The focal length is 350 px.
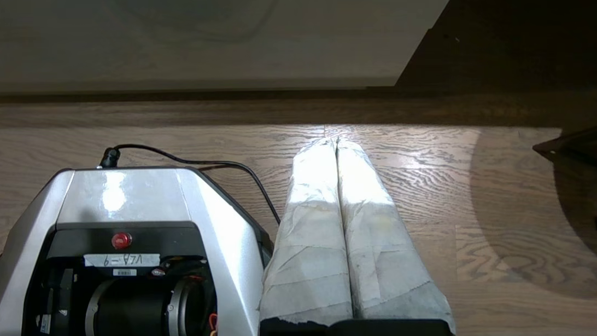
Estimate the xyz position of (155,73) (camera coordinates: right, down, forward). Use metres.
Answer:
(-0.303, -0.200, 0.750)

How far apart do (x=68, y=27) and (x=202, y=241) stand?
1.363 ft

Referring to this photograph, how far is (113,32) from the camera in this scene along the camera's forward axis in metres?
0.600

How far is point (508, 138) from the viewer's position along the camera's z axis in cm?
81.8

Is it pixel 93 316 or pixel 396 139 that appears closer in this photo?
pixel 93 316

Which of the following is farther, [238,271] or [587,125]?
[587,125]

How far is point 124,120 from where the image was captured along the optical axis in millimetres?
878

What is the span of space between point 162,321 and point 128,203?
0.212 metres

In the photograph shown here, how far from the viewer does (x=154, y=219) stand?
0.586 m

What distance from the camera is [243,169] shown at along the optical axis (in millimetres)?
844

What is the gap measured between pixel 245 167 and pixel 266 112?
14.3 centimetres

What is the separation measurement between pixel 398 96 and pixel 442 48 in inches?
6.50

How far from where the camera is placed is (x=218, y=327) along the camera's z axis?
0.550m

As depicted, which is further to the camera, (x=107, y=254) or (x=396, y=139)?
(x=396, y=139)

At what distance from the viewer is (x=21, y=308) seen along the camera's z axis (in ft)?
1.885

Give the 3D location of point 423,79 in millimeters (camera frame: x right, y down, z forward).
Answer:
(304, -214, 849)

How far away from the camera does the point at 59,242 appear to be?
596mm

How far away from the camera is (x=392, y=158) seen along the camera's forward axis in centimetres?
82.7

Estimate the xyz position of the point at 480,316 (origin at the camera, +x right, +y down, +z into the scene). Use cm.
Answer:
(41.0, 33.3, 77.4)

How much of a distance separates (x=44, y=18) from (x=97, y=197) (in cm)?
29.6

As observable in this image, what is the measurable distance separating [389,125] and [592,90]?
19.49 inches
